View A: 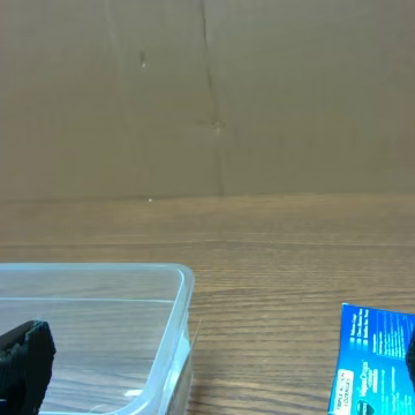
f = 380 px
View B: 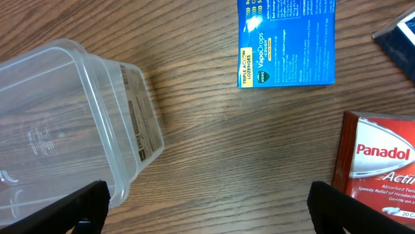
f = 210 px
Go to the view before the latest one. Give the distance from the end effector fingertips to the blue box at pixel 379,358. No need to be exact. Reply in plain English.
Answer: I'd put it at 0.23 meters.
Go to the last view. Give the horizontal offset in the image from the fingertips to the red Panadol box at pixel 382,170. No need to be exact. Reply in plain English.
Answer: Should be 0.15 meters right.
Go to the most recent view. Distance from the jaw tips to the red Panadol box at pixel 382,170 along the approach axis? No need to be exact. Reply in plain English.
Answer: The red Panadol box at pixel 382,170 is 0.07 meters ahead.
